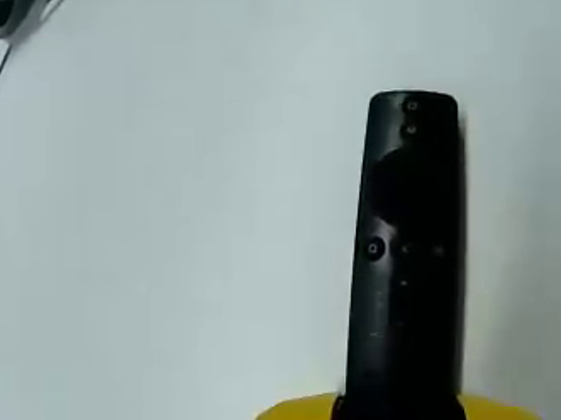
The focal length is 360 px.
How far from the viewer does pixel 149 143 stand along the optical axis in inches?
7.60

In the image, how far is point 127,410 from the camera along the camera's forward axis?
0.15 m

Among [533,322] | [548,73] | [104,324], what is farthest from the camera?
[104,324]

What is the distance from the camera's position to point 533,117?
4.96 inches

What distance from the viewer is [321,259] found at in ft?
0.46

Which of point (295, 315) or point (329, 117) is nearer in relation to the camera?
point (295, 315)

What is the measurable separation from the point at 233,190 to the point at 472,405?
0.13m

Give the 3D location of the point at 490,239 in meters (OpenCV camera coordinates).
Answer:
(0.079, 0.011, 0.119)

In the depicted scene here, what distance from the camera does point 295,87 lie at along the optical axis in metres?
0.17

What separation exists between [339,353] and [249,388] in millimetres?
42

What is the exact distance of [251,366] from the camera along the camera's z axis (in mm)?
138

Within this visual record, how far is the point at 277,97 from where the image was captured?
0.17 metres

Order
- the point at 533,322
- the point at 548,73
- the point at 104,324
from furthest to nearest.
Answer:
the point at 104,324
the point at 548,73
the point at 533,322

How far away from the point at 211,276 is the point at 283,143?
67 millimetres

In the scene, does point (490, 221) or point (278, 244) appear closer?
point (490, 221)

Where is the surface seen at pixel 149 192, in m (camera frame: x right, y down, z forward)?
(-0.071, -0.009, 0.182)

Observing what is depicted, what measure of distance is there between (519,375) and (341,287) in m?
0.08

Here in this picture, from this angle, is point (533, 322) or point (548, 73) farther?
point (548, 73)

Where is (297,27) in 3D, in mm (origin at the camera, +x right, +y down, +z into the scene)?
(3, -101, 184)

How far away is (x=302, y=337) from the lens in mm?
134

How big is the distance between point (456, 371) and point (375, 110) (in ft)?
0.34

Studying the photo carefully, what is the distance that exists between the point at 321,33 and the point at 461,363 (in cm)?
17.3

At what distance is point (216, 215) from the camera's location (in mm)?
163
